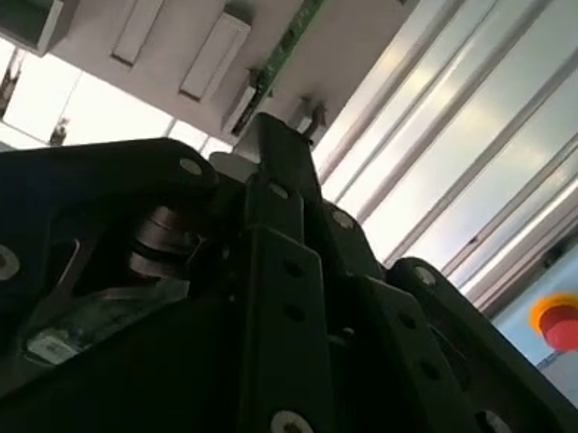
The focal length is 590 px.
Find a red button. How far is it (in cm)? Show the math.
Location: (565, 327)
Edges: (554, 306), (576, 350)
Size in pixels = sqrt((576 - 554)**2 + (350 - 306)**2) = 49 px
Physical size ~ 3.1 cm
Distance = focal length * physical size / size in pixels = 590 * 3.1 / 49 = 37.3 cm
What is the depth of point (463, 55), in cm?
33.3
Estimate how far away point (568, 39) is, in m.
0.325
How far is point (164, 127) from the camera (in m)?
0.367
